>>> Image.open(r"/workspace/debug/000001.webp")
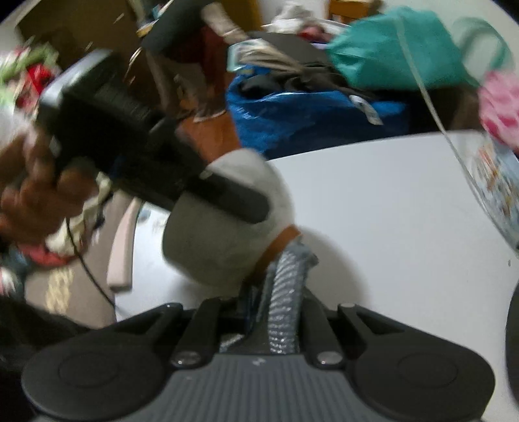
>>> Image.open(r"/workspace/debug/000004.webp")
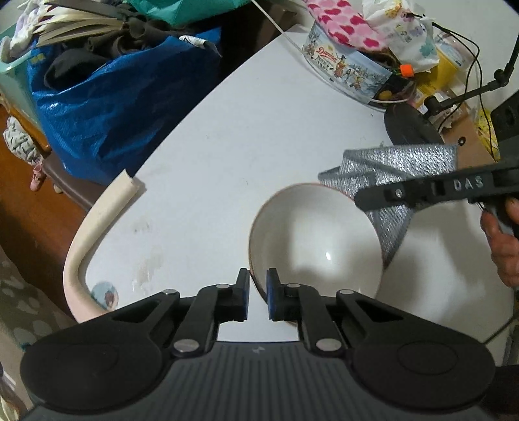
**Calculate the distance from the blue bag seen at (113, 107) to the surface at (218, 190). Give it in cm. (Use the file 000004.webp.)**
22.9 cm

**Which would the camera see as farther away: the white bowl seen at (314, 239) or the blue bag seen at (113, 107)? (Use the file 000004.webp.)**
the blue bag

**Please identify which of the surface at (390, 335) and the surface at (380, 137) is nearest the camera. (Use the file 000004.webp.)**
the surface at (390, 335)

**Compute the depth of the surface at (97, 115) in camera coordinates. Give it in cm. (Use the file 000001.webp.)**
10.1 cm

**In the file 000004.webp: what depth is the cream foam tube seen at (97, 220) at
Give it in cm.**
18.8 cm

